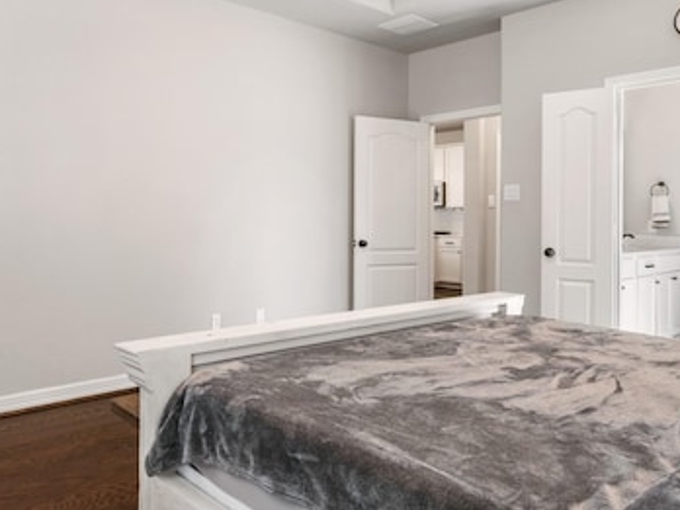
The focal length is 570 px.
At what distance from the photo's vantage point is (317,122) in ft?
15.8

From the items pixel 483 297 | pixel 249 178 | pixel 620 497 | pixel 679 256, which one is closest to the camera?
pixel 620 497

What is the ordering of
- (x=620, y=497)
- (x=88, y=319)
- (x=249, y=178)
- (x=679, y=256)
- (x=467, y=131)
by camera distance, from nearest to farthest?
(x=620, y=497), (x=88, y=319), (x=249, y=178), (x=679, y=256), (x=467, y=131)

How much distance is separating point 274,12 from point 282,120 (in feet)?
2.70

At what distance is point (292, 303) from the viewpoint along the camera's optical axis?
15.4 feet

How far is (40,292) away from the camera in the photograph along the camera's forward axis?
3.31m

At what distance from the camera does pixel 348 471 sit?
1.10m

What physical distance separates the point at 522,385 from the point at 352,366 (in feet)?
1.50

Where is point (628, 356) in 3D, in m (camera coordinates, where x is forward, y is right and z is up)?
(1.92, 0.91, -0.32)

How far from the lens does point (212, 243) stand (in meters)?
4.13

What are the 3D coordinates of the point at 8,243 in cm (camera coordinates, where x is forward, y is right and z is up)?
(316, -190, 7)

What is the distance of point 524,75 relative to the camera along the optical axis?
4.32 meters

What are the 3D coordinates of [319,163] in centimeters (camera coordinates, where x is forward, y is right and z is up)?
(485, -19, 79)

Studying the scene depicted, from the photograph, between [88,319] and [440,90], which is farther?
[440,90]

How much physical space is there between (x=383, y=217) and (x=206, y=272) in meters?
1.75

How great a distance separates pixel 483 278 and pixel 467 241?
0.47m

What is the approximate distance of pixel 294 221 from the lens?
4683mm

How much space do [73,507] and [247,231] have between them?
249 centimetres

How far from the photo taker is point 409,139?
528 cm

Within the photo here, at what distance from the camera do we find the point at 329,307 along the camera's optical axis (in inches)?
197

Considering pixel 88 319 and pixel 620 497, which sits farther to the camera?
pixel 88 319

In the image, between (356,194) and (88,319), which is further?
(356,194)

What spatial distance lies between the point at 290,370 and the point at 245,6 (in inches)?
135
